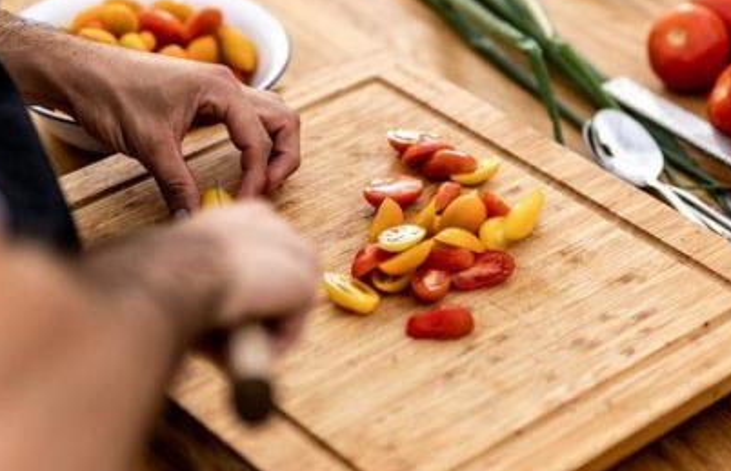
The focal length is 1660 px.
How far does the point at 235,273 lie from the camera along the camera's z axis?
816 millimetres

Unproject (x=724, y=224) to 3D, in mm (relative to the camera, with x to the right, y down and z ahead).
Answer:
(312, -9, 1441)

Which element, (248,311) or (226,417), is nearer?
(248,311)

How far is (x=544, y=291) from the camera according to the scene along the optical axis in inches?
49.7

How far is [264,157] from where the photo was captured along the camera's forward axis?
1.37m

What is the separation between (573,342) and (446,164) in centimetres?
24

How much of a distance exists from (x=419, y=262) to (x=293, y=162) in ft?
0.59

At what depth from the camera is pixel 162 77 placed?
1.36 metres

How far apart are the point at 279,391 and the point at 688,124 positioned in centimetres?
60

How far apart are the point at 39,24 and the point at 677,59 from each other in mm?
642

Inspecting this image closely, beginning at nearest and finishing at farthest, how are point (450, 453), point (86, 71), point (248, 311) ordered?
point (248, 311)
point (450, 453)
point (86, 71)

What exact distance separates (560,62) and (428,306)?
0.52 metres

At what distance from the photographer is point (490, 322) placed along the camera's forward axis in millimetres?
1228

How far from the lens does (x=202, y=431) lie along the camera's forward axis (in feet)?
3.77

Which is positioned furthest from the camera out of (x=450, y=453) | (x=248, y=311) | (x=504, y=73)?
(x=504, y=73)

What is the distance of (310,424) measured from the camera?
3.72 ft

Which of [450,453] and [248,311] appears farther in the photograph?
[450,453]

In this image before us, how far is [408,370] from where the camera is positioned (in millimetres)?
1184

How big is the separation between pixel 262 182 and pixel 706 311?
1.23 feet

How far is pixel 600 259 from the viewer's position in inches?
51.3

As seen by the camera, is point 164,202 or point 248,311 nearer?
point 248,311

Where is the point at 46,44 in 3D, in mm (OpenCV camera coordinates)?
(-263, -158, 1380)

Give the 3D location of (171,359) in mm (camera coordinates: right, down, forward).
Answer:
(-86, 55, 743)
